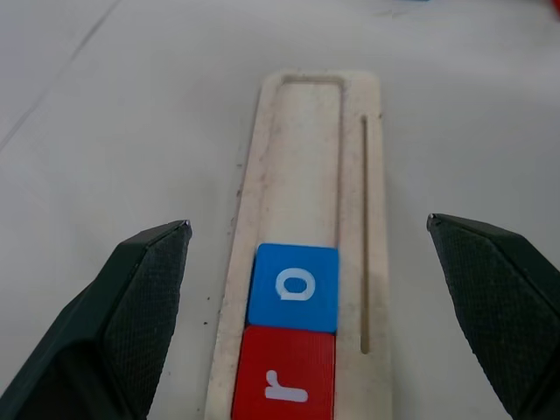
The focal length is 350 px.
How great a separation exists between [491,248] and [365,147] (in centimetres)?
9.3

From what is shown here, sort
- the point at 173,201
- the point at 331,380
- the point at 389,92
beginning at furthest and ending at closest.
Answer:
1. the point at 389,92
2. the point at 173,201
3. the point at 331,380

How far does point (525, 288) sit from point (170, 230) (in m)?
0.08

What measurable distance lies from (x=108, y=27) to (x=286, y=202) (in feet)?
0.56

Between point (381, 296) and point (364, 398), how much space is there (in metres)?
0.04

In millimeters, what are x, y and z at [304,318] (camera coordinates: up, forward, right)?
(-36, 115, 8)

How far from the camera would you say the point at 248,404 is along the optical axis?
10.4cm

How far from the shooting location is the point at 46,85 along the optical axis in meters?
0.19

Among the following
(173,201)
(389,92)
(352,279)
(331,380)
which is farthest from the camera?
(389,92)

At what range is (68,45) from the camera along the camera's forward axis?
0.21 meters

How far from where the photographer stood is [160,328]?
7.7 cm

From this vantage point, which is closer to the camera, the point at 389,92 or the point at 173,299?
the point at 173,299

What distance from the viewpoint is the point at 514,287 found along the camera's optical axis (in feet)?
0.22

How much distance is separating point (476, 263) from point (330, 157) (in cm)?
8.9

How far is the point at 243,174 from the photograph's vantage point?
0.509ft

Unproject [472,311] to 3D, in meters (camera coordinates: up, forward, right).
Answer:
(-0.023, 0.079, 0.044)

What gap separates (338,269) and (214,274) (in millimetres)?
47

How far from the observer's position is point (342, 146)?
0.524 feet

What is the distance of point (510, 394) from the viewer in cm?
6.7

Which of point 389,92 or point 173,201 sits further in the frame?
point 389,92

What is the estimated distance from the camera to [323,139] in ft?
0.53

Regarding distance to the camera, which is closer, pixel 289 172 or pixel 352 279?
pixel 352 279

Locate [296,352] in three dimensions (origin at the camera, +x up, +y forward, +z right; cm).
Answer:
(-4.6, 11.1, 0.5)
